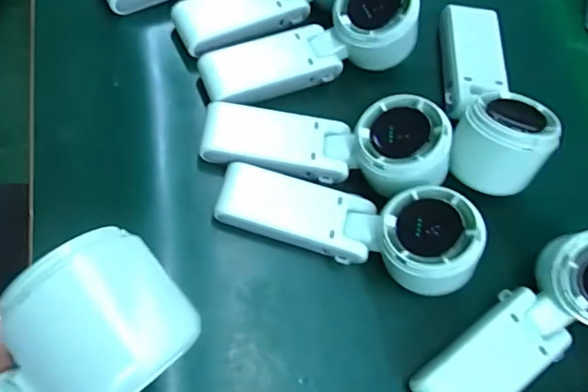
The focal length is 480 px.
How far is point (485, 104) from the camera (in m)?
0.328
